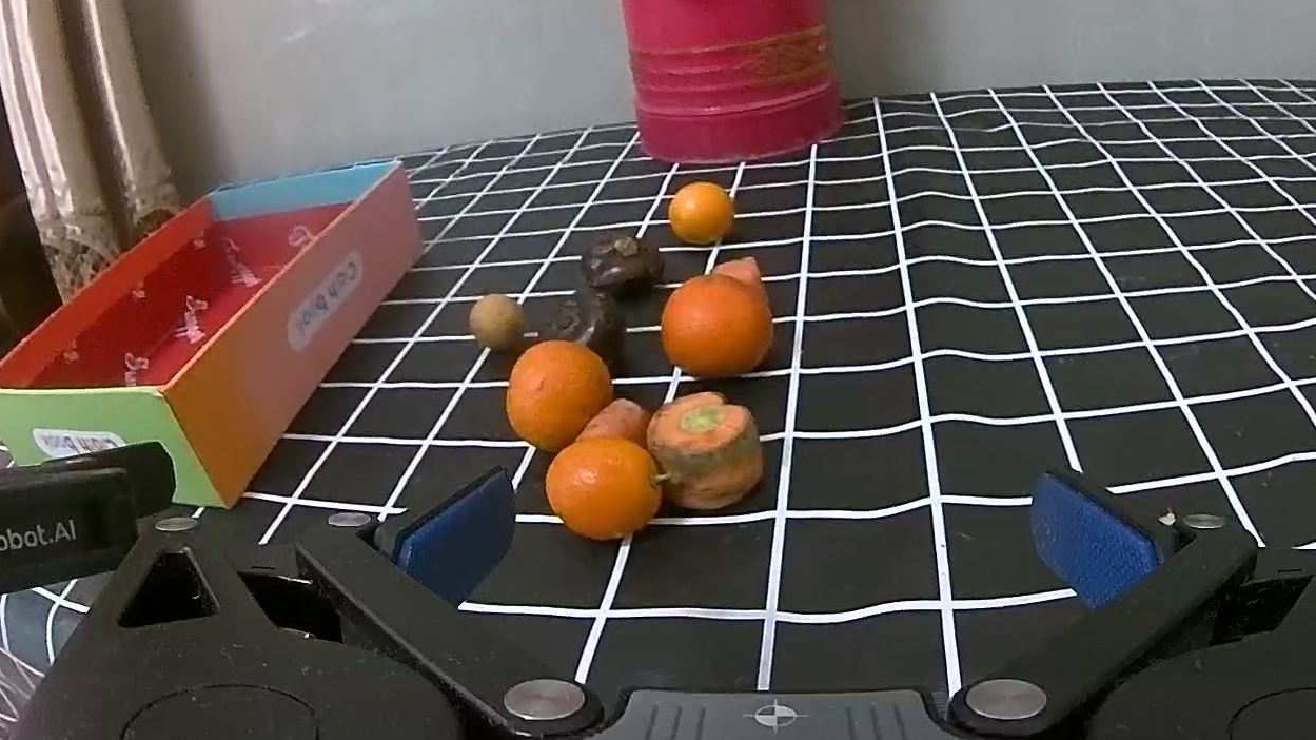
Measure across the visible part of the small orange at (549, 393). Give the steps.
Actual size ≈ 3.8 cm
Edges: (514, 430), (591, 351)
Size in pixels = √((591 − 514)² + (430 − 351)²) = 110 px
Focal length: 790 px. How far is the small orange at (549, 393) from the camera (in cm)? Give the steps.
Depth = focal length × actual size ÷ size in pixels = 790 × 3.8 ÷ 110 = 27.3 cm
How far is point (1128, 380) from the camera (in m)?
0.267
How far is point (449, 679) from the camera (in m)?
0.058
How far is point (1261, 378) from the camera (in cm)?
25.2
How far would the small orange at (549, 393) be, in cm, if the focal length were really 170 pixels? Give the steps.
Depth = focal length × actual size ÷ size in pixels = 170 × 3.8 ÷ 110 = 5.9 cm
